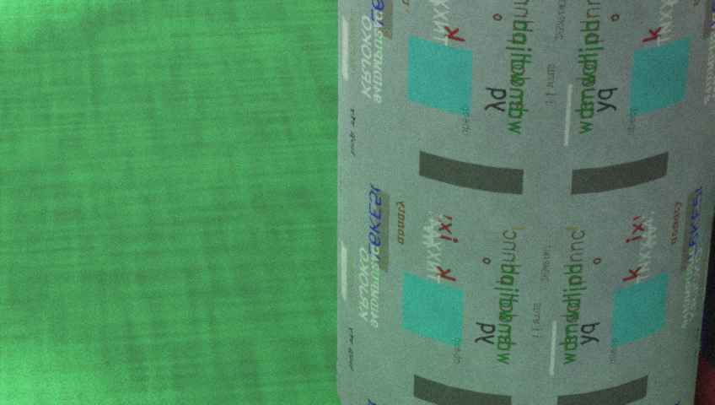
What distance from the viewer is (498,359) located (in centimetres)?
43.3

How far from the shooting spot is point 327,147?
603 millimetres

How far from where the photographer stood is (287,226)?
56.2 cm

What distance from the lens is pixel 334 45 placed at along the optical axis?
2.183ft

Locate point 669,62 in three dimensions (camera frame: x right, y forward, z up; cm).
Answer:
(6.2, 40.7, 2.8)

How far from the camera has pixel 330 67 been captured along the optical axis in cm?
65.1

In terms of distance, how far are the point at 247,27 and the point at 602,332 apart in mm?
274

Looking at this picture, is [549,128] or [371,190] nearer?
[549,128]

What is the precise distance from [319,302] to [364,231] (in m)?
0.09

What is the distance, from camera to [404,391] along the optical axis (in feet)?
1.47

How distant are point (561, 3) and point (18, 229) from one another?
0.710 ft

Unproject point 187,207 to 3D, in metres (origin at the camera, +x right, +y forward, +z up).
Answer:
(-0.047, 0.571, -0.001)

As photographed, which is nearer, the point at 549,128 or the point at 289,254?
the point at 549,128

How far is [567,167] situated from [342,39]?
0.187 ft

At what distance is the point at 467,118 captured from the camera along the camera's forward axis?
16.08 inches

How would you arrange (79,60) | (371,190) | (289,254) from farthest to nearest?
1. (79,60)
2. (289,254)
3. (371,190)

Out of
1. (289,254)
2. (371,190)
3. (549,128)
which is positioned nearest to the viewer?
(549,128)

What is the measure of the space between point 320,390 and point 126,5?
239mm

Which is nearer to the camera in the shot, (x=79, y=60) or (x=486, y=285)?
(x=486, y=285)

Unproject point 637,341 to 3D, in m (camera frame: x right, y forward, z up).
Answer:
(0.059, 0.438, -0.030)

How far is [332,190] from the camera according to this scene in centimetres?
58.0

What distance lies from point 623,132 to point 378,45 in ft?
0.17

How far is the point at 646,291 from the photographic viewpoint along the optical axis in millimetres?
433
